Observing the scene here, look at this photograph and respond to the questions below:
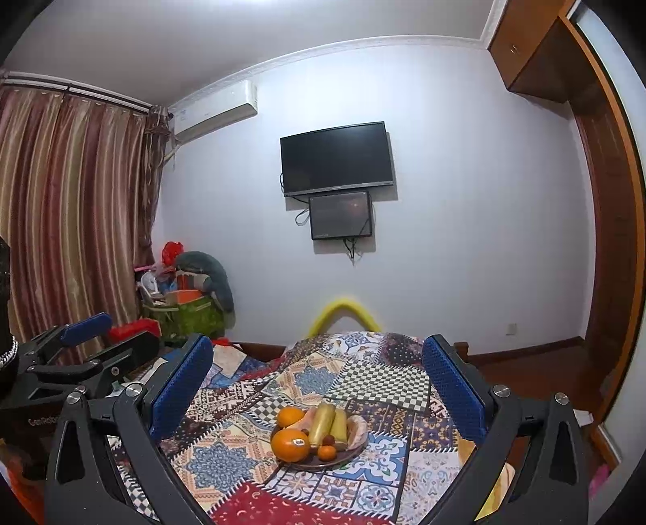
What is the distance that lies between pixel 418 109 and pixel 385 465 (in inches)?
72.65

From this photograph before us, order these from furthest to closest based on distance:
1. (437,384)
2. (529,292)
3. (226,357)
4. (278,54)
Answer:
1. (278,54)
2. (529,292)
3. (226,357)
4. (437,384)

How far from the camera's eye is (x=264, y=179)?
1.735 m

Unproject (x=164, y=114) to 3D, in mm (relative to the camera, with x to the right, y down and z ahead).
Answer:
(-1542, -1471, 1790)

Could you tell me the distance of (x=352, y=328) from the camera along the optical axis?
1685mm

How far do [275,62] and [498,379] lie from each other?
2.903m

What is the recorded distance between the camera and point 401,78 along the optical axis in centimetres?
138.2

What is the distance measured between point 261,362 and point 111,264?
140.6 centimetres

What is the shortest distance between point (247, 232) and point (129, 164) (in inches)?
52.24

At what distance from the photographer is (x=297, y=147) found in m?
1.571

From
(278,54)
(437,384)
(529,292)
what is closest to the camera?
(437,384)

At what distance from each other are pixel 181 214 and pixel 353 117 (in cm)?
164.0

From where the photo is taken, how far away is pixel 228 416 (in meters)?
0.467

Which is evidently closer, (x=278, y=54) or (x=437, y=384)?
(x=437, y=384)

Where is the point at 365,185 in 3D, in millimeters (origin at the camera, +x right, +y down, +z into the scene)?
(265, -477, 1495)

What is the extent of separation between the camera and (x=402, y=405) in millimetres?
510

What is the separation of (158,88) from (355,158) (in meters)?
1.912

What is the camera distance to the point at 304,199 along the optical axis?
1677 mm

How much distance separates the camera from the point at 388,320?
64.23 inches

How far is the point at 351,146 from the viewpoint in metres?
1.483

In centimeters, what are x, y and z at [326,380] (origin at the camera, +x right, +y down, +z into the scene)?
(1.2, 34.0, 67.0)

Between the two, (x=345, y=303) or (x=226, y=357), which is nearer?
(x=226, y=357)
